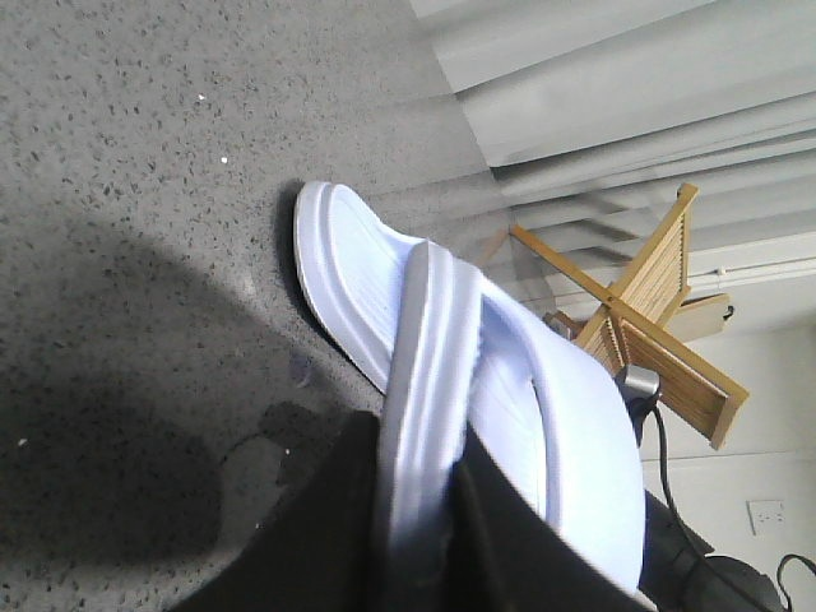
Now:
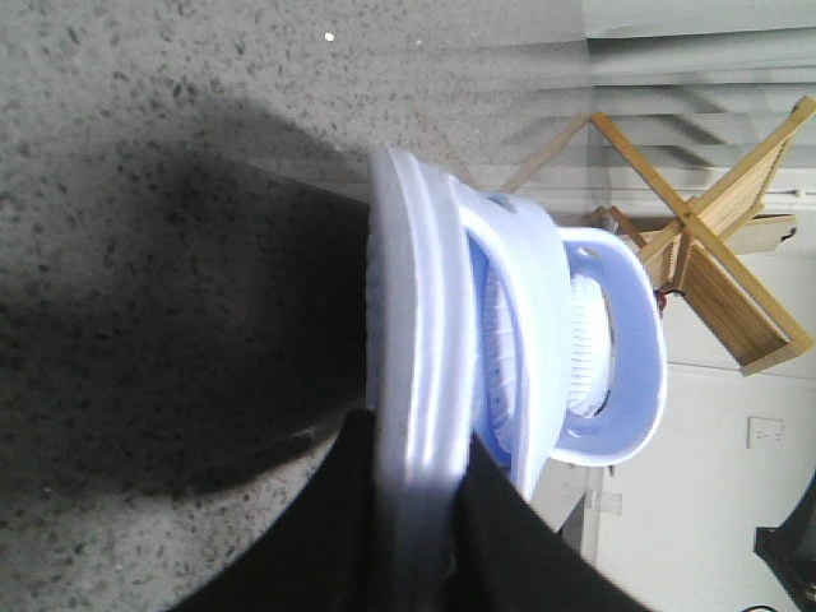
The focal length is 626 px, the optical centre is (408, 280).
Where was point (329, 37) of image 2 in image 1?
[224, 160]
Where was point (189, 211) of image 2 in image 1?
[120, 271]
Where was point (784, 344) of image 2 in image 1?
[725, 400]
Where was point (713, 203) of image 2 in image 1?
[631, 285]
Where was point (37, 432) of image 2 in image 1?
[17, 409]
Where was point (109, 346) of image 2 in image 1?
[65, 357]
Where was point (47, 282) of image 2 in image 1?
[21, 307]
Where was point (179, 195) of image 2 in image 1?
[112, 260]
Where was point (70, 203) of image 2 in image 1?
[35, 258]
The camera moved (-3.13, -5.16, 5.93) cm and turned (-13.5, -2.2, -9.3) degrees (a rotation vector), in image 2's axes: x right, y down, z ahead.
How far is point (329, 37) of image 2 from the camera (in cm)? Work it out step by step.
In image 1: (224, 160)
Lens distortion: small
Corrected for the turn = (224, 160) rotated by (13.5, 2.2, 9.3) degrees = (272, -30)
Disparity in y = -30 - 37 = -67 px
Pixels from centre = -30 - 280 = -310 px
Depth = (focal length · move down - pixels from centre · move ahead) / disparity = (626 · (-5.16) - (-310) · 5.93) / (-67) = (-3230.16 - (-1838.3)) / (-67) = -1391.86 / (-67) = 20.8 cm
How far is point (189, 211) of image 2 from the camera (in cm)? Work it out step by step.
In image 1: (120, 271)
Lens distortion: small
Corrected for the turn = (120, 271) rotated by (13.5, 2.2, 9.3) degrees = (155, 76)
Disparity in y = 76 - 211 = -135 px
Pixels from centre = 76 - 280 = -204 px
Depth = (focal length · move down - pixels from centre · move ahead) / disparity = (626 · (-5.16) - (-204) · 5.93) / (-135) = (-3230.16 - (-1209.72)) / (-135) = -2020.44 / (-135) = 15.0 cm
